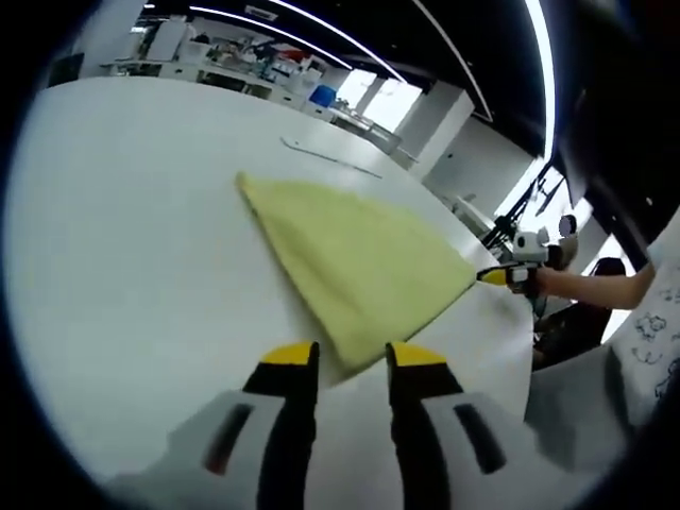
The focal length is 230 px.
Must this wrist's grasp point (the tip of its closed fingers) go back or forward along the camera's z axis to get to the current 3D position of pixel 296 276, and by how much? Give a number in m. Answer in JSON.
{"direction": "forward", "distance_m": 0.035}

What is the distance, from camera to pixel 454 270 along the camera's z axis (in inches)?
13.80

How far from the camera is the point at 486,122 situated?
13.031ft

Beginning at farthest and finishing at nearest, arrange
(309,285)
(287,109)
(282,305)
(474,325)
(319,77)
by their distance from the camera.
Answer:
(319,77) > (287,109) > (474,325) > (309,285) > (282,305)

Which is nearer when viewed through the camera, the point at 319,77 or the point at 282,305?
the point at 282,305

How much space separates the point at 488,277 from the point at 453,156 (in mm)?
5330

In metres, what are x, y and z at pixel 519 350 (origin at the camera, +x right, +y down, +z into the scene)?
(0.301, 0.179, 0.281)

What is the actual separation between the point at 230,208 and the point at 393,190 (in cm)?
44.4

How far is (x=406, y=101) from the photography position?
197.53 inches

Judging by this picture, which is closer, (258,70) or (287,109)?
(287,109)

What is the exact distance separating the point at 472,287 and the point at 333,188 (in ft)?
0.962

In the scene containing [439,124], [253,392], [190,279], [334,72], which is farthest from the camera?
[334,72]

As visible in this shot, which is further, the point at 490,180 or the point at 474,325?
the point at 490,180

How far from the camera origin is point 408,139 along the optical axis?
4.189 meters

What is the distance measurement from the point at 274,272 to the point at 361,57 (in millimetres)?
7522

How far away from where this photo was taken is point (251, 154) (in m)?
0.285

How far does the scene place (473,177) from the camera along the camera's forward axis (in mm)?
4360

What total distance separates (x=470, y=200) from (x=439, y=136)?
1741 mm

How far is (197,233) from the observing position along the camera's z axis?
0.139 metres

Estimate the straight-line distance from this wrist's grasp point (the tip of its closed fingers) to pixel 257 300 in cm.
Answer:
5.9

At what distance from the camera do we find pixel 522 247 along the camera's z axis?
366 mm

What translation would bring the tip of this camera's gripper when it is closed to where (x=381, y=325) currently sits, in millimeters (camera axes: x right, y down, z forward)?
(28, 10, 45)

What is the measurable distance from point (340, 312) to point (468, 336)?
176 millimetres

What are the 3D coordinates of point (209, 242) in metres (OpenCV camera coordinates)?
(-0.101, -0.005, 0.140)

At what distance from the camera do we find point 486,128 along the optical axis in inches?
157.36

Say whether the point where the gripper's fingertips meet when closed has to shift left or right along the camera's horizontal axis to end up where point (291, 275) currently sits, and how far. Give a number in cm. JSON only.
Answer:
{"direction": "left", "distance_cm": 3.9}

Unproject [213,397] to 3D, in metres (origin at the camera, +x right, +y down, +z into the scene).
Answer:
(-0.064, 0.070, 0.073)
